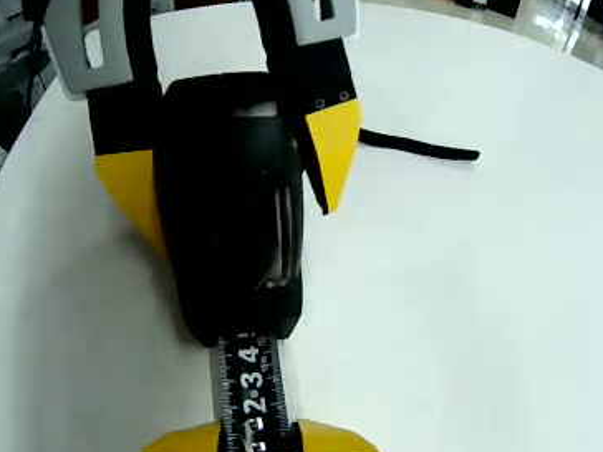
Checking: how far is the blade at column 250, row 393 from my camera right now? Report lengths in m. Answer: Looks like 0.115m.
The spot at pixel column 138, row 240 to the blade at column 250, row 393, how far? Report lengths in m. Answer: They're about 0.099m apart.
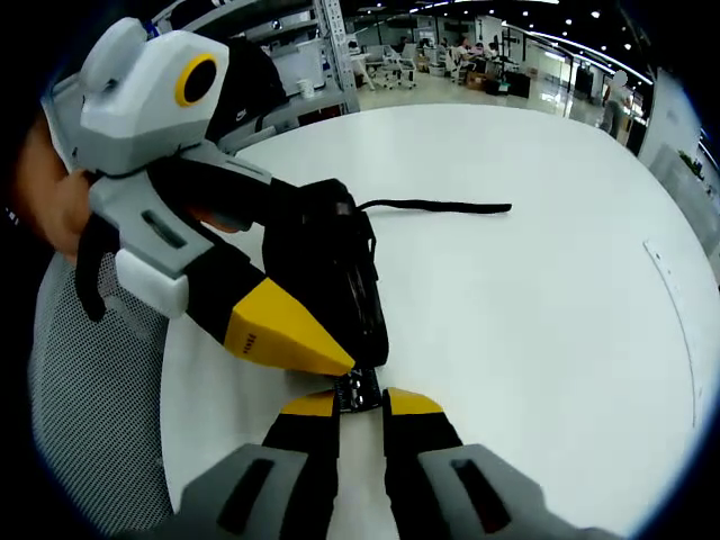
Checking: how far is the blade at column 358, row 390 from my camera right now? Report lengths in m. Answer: Looks like 0.112m.
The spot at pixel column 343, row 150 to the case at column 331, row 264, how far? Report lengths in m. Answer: They're about 0.264m apart.
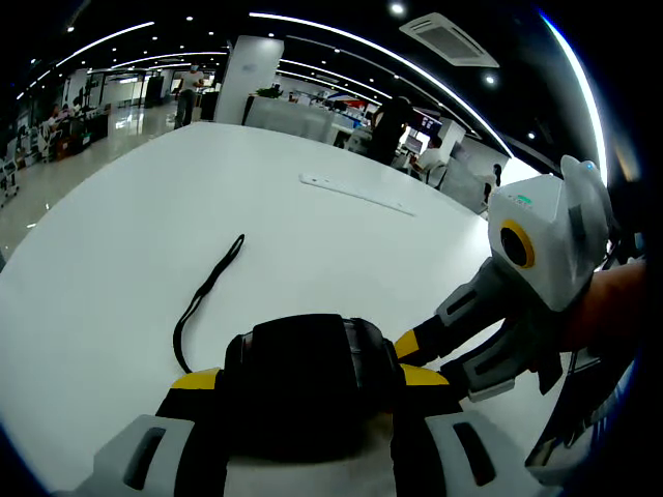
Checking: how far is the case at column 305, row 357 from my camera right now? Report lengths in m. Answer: Looks like 0.071m.
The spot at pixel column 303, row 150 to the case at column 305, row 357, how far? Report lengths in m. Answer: They're about 0.692m apart.
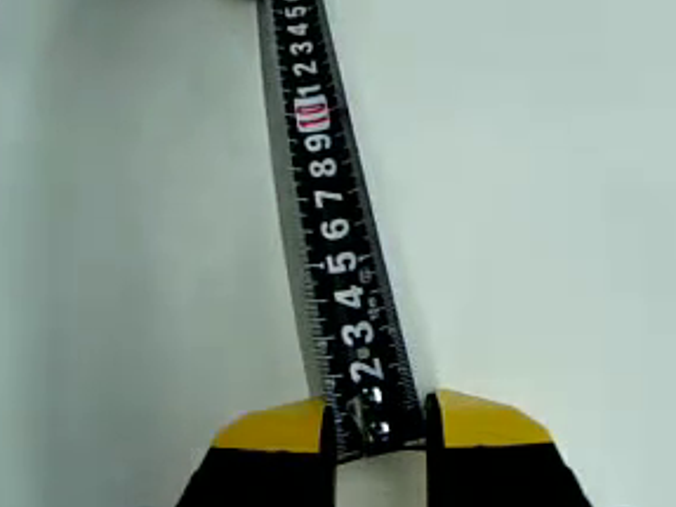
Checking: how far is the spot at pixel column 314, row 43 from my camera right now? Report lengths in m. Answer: Looks like 0.166m.
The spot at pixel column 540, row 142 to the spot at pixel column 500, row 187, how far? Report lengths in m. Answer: They're about 0.024m apart.
